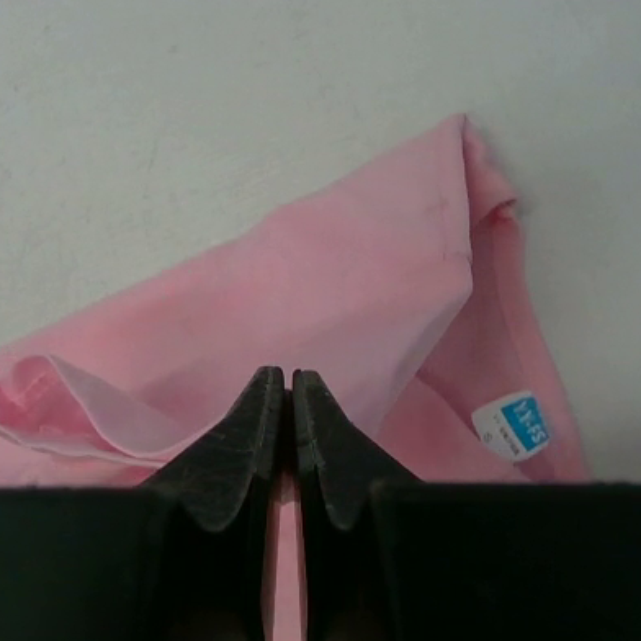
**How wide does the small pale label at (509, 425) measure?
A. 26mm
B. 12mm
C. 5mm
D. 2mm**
A.

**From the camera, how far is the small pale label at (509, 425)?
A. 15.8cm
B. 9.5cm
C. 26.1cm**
C.

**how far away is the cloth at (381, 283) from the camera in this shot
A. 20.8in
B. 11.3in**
B.

